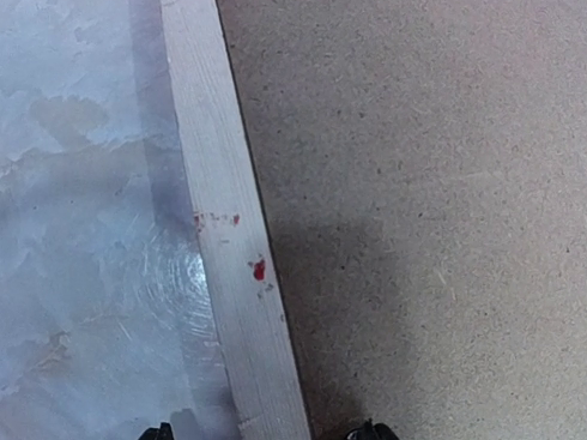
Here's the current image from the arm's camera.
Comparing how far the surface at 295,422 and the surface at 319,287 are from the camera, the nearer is the surface at 295,422.
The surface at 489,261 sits 10.9 centimeters from the camera.
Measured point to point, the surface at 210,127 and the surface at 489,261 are 8.2 centimeters apart.
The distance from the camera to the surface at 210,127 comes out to 9.8 centimeters.
